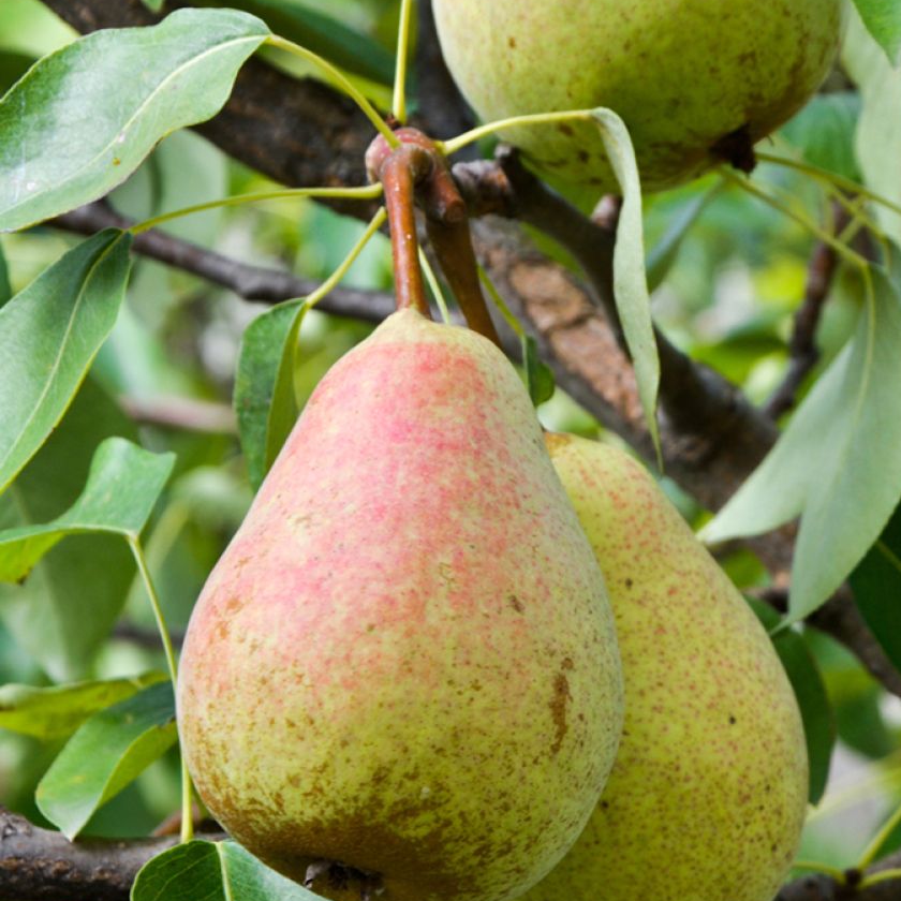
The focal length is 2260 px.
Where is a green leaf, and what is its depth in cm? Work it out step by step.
Position in the image: (631, 269)
Edges: (607, 108), (660, 463)
Apparent span = √((660 - 607)² + (463 - 108)²) = 359 px
Real span ≈ 6.2 cm
Distance from the camera = focal length · real span / apparent span = 2260 · 6.2 / 359 = 39.0 cm
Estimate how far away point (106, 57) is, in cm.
39.8
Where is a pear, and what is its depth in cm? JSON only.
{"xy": [408, 639], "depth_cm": 34.3}
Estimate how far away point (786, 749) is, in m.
0.409
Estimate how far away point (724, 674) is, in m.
0.405
